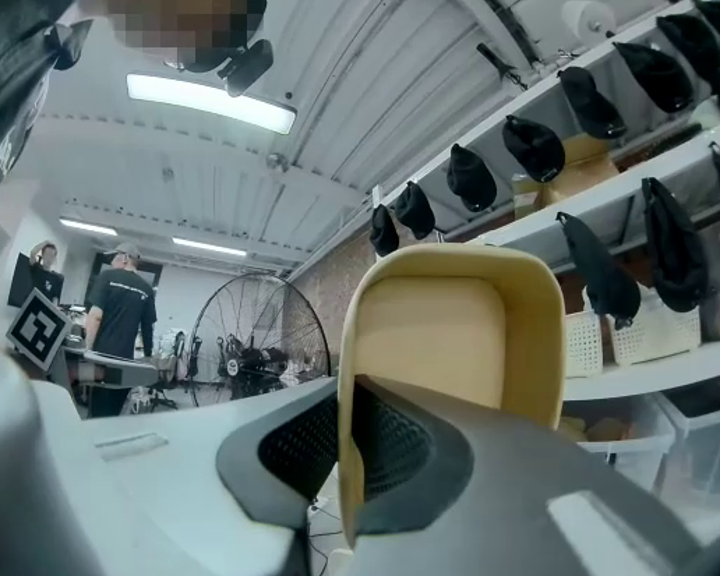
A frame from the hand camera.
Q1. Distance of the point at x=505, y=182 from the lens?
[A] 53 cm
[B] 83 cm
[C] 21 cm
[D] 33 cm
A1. B

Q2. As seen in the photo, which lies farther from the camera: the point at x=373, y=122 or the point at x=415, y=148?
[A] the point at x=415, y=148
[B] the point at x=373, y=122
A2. A

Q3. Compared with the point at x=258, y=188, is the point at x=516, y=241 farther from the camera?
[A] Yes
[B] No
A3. B

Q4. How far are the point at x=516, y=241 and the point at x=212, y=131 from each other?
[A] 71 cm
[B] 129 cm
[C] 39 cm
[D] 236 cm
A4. D

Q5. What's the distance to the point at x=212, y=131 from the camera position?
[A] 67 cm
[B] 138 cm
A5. B

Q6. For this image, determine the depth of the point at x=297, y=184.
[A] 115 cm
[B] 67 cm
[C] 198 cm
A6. C

